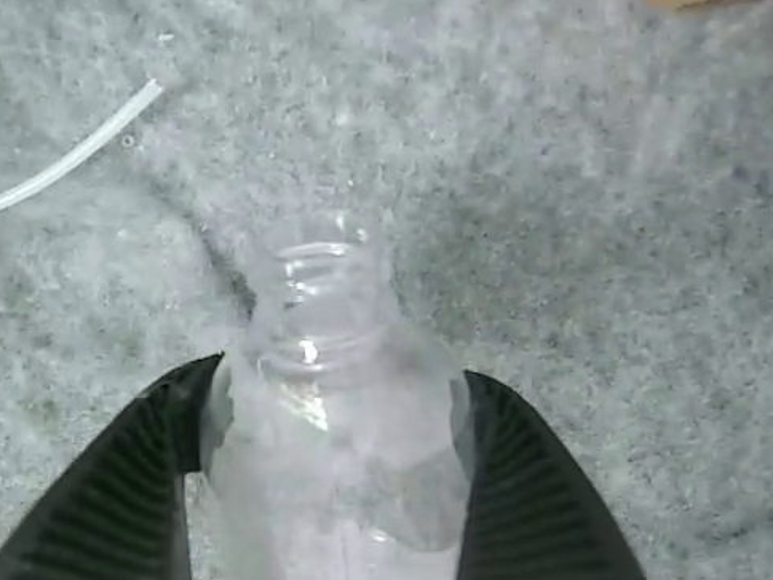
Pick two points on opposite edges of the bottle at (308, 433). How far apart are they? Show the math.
Actual span ≈ 4.4 cm
Edges: (202, 433), (471, 433)
Span in the image = 471 - 202 = 269 px
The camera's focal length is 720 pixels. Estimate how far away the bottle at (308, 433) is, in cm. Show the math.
Depth = focal length × actual span / span in the image = 720 × 4.4 / 269 = 11.8 cm
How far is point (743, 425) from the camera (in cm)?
18.4
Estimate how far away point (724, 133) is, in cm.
16.5
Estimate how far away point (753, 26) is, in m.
0.159
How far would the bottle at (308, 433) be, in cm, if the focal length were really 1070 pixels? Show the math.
Depth = focal length × actual span / span in the image = 1070 × 4.4 / 269 = 17.5 cm
